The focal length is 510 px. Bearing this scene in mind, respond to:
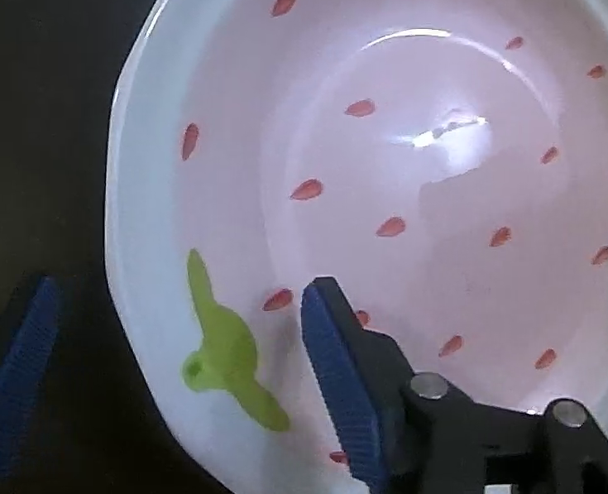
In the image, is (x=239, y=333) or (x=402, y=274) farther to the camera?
(x=402, y=274)

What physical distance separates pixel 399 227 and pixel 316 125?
0.038 meters

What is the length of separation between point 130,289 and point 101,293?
48mm

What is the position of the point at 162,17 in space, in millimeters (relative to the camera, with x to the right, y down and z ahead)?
(-31, -51, 103)

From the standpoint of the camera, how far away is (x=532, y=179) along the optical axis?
16.0 centimetres

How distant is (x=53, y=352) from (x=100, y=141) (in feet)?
0.223

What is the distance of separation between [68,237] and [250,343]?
6.5cm

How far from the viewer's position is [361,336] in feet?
0.329

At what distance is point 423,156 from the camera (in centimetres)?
15.0

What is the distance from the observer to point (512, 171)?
0.518 feet

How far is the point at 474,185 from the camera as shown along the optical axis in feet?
0.506

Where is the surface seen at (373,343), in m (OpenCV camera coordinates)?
(0.014, 0.019, 0.099)

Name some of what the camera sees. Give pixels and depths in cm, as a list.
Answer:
- pink plate [406, 155]: 14.8 cm

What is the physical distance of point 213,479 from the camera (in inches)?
6.12

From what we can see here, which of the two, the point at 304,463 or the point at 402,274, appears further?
the point at 402,274

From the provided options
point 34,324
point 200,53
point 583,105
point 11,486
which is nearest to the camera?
point 34,324

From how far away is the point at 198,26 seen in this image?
110mm

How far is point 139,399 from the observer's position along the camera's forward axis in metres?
0.149
